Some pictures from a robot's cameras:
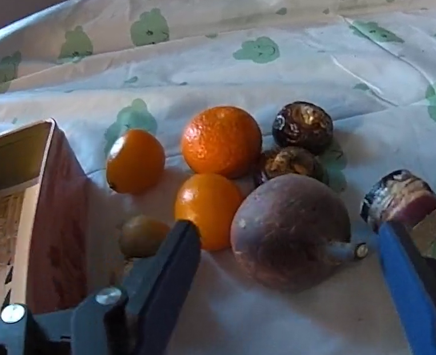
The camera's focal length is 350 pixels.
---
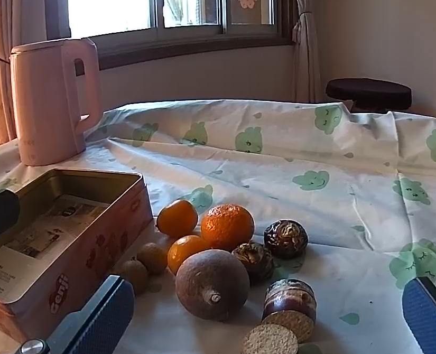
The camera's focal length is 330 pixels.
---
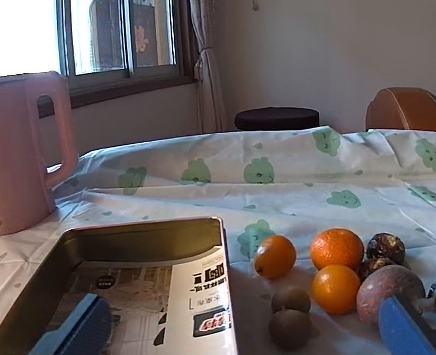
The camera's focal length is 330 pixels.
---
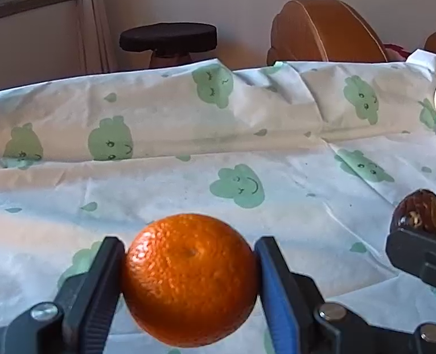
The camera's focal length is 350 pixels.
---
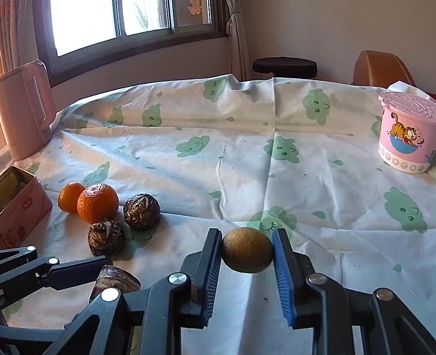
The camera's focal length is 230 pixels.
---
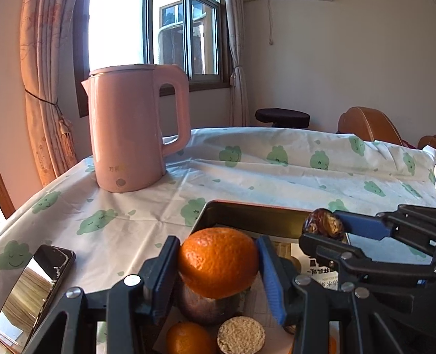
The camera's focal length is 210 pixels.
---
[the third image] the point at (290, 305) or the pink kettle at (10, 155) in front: The point at (290, 305).
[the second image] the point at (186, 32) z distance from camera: 1673 mm.
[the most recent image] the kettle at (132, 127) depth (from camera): 308 mm.
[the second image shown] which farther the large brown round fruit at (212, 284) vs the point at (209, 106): The point at (209, 106).
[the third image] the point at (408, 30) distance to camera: 2006 mm.
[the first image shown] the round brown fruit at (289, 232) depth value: 123 mm.
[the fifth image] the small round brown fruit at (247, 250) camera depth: 104 mm.
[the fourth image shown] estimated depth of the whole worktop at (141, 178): 299 mm.
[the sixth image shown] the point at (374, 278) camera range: 75 mm.
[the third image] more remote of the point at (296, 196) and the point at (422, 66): The point at (422, 66).
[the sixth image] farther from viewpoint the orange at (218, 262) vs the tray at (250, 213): The tray.
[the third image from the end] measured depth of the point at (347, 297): 192 mm.
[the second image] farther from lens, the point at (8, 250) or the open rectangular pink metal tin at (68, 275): The point at (8, 250).
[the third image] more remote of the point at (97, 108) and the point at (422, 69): The point at (422, 69).
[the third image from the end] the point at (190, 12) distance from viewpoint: 2236 mm.
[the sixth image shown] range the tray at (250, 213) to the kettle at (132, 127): 229 mm.
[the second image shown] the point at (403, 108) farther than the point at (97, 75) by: 1326 mm.
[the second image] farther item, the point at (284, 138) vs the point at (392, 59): The point at (392, 59).
